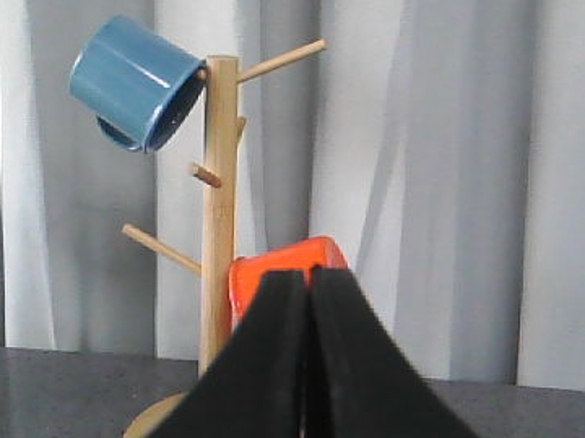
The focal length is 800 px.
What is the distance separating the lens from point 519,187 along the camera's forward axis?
2.178 feet

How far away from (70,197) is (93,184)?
0.072 ft

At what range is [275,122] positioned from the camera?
0.672 meters

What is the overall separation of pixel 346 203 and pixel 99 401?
9.96 inches

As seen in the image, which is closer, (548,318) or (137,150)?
(137,150)

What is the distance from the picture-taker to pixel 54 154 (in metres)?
0.686

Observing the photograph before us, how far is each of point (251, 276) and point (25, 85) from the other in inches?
10.49

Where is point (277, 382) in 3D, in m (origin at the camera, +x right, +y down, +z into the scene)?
(-0.002, 0.016, 0.084)

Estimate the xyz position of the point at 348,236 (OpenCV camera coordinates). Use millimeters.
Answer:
(47, 14, 676)

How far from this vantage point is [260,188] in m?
0.682

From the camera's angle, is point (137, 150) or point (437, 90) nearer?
point (137, 150)

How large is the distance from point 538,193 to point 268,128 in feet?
0.744

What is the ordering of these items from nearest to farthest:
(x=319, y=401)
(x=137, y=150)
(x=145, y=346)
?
1. (x=319, y=401)
2. (x=137, y=150)
3. (x=145, y=346)

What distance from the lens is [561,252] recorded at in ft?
2.137

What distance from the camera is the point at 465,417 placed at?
654 millimetres

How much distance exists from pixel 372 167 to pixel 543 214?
0.464ft

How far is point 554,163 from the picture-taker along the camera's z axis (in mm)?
627

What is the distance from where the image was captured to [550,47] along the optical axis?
60.3 cm

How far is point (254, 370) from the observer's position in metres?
0.086

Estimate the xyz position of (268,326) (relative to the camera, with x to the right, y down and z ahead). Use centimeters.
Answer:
(-0.3, 1.2, 9.5)

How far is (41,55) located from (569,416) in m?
0.517

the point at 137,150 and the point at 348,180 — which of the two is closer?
the point at 137,150

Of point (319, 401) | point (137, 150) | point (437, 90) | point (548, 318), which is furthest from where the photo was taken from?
point (548, 318)
